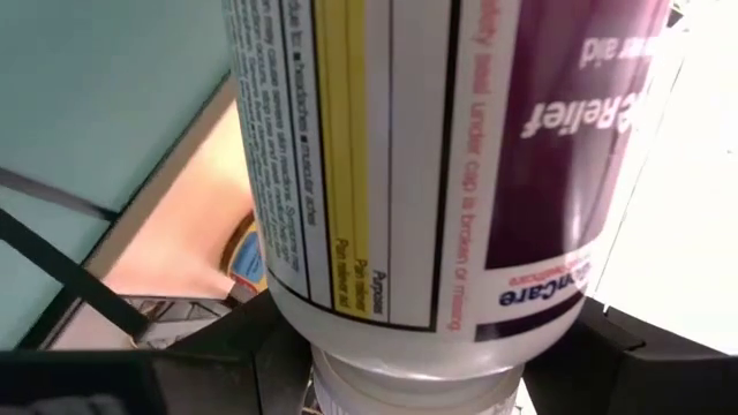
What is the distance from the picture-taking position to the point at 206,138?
0.21m

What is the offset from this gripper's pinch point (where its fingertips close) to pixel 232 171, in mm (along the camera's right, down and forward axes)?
(-107, -45, 149)

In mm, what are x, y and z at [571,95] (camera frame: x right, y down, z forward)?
(23, -13, 43)

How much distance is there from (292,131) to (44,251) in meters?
0.20

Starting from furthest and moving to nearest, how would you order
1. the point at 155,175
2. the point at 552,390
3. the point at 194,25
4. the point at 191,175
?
the point at 194,25 > the point at 191,175 > the point at 155,175 > the point at 552,390

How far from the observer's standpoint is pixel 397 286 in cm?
5.4

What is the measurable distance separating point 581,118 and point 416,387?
0.168 ft

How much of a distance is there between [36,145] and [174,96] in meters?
0.14

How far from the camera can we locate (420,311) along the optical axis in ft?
0.18

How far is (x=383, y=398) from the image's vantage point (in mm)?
70

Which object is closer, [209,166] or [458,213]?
[458,213]

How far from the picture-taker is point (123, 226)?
7.25 inches

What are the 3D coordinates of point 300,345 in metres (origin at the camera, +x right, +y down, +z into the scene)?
(-0.015, 0.029, 0.080)

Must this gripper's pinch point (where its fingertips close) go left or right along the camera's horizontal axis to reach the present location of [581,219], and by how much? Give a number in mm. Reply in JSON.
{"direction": "right", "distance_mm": 19}

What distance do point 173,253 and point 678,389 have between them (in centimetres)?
25.4

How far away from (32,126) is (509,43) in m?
0.34

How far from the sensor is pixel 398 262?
0.172 ft

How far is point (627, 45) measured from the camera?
0.04 m

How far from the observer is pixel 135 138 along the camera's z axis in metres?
0.37

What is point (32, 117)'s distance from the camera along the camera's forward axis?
261mm

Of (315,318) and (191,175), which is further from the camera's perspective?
(191,175)

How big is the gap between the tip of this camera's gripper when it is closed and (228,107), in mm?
159

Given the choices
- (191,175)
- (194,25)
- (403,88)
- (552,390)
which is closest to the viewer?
(403,88)

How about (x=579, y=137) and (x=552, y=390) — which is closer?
(x=579, y=137)

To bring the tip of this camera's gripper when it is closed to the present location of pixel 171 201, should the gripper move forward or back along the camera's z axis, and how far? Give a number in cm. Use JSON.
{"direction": "forward", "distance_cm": 9.8}

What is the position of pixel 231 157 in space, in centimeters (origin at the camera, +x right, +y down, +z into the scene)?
(-9.3, -3.5, 24.7)

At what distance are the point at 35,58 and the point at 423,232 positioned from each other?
0.32 metres
